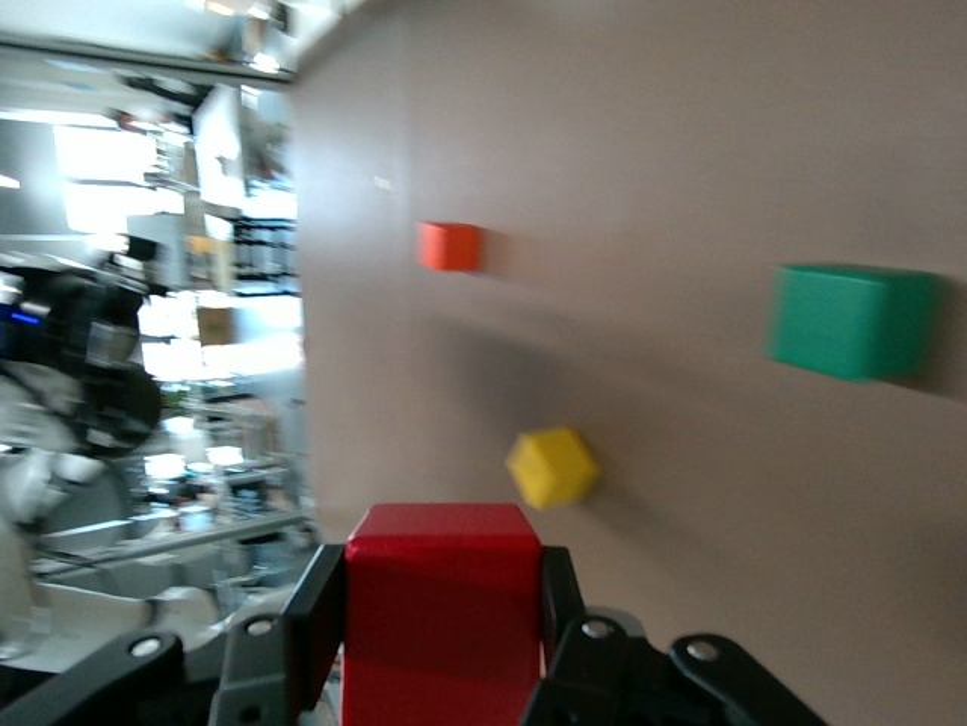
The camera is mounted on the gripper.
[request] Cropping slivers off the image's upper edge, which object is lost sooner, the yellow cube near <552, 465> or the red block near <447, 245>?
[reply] the red block
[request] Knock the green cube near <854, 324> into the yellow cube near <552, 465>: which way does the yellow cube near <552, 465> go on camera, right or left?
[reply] left
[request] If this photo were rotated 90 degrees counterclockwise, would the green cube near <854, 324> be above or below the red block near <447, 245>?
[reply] above
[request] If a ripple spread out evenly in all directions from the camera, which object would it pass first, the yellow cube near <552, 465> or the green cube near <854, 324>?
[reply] the green cube
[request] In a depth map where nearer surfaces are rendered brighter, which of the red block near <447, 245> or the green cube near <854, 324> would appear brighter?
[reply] the green cube
